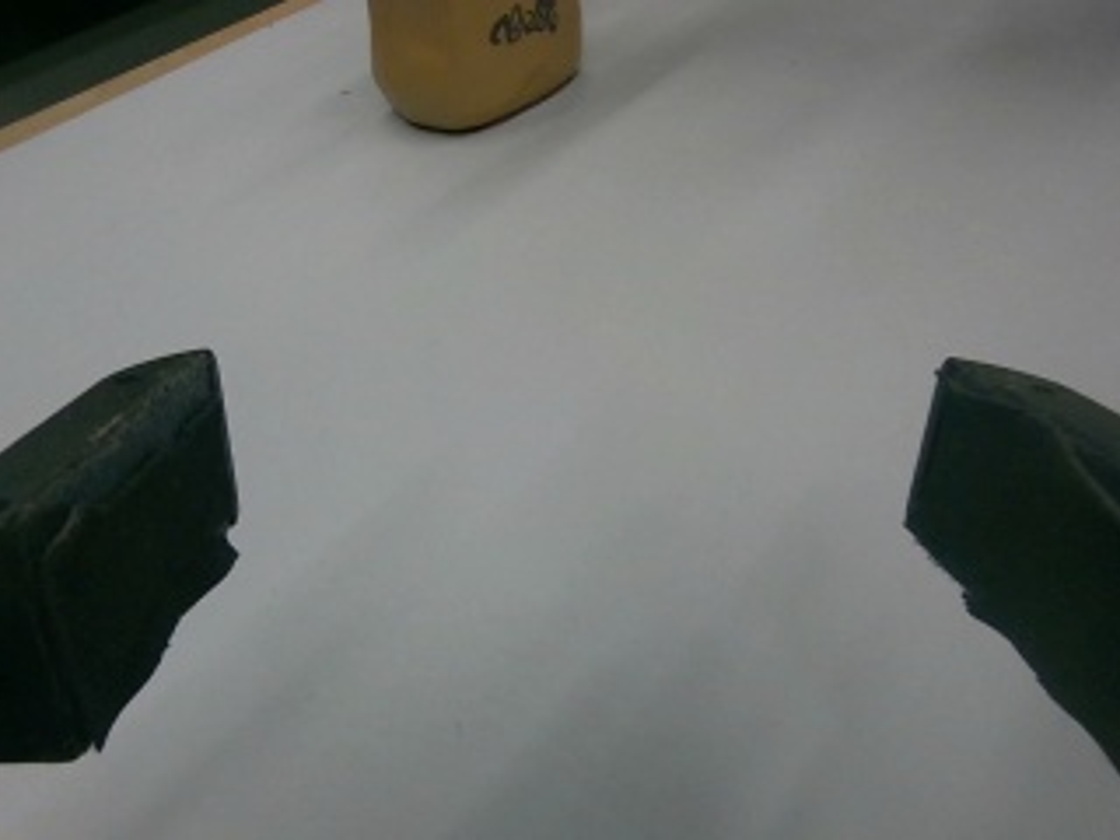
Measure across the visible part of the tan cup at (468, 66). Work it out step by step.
Actual size ≈ 8.0 cm
Endpoints: (376, 66), (579, 66)
Size in pixels = 579 - 376 = 203 px
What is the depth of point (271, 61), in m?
0.39
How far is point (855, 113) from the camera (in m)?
0.26
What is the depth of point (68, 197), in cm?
31.0
